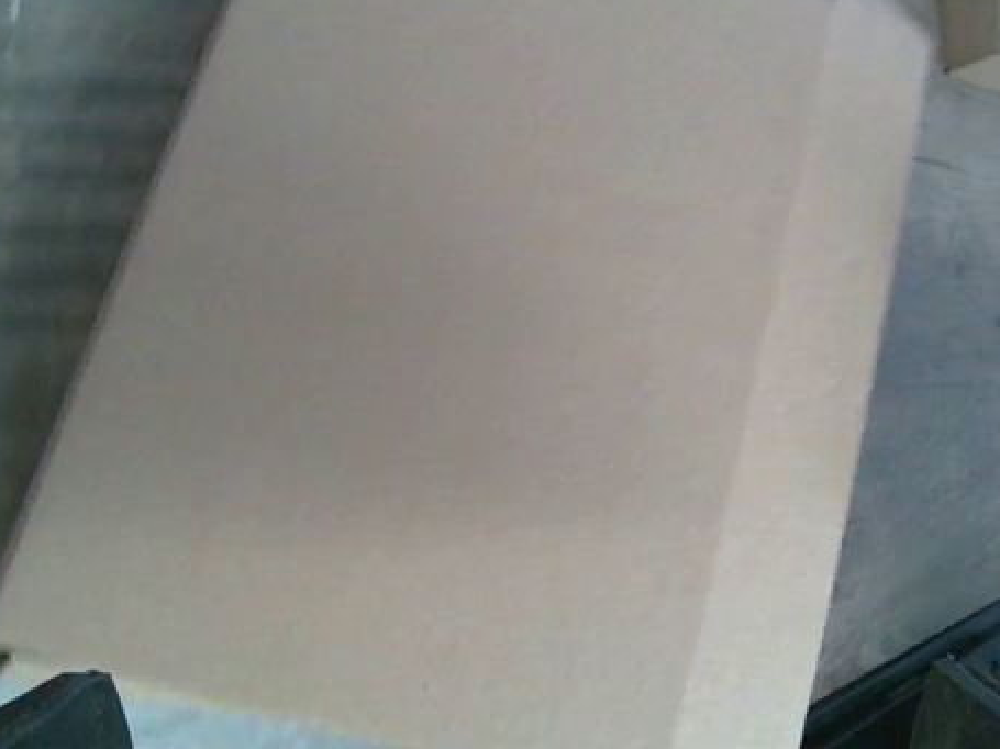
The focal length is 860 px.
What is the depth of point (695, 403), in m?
0.185
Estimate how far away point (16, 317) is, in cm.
18.5
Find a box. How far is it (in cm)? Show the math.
Location: (456, 442)
Opposite edges: (145, 218), (849, 482)
Apparent span = √((849 − 145)² + (482 − 218)²) = 752 px
Actual span ≈ 16.1 cm
Distance = focal length × actual span ÷ apparent span = 860 × 16.1 ÷ 752 = 18.4 cm
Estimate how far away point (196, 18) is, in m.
0.209
